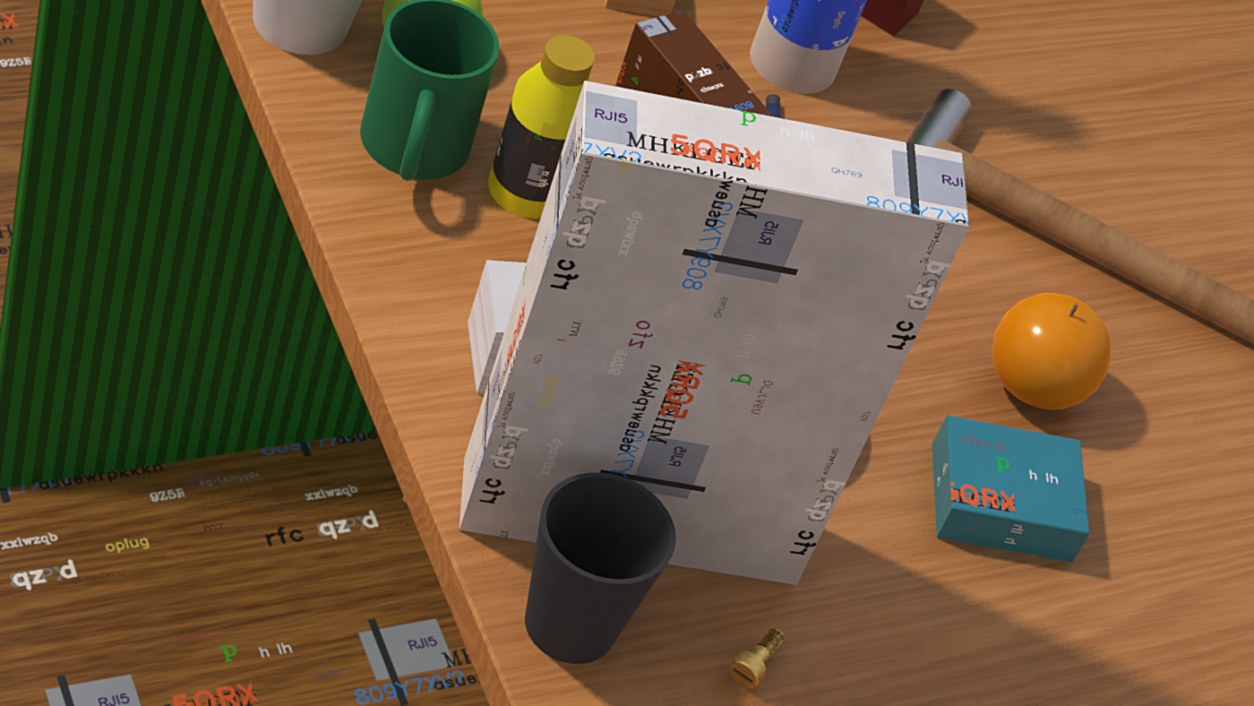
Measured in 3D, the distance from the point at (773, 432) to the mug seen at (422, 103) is 0.32 m.
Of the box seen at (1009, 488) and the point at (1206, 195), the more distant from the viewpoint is the point at (1206, 195).
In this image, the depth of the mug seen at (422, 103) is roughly 1.68 m.
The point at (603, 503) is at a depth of 1.52 m.
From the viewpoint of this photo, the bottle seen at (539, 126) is 1.69 m away.
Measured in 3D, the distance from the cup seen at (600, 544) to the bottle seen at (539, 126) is 0.29 m.
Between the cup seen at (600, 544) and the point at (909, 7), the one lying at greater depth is the point at (909, 7).
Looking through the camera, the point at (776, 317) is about 1.44 m away.
